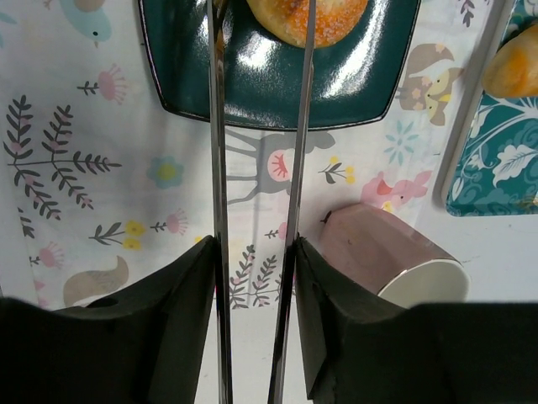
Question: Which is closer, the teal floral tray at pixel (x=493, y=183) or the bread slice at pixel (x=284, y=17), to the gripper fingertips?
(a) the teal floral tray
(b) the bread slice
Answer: (b) the bread slice

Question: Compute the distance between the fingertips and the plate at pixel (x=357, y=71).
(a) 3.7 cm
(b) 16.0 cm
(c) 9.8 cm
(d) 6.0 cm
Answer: (b) 16.0 cm

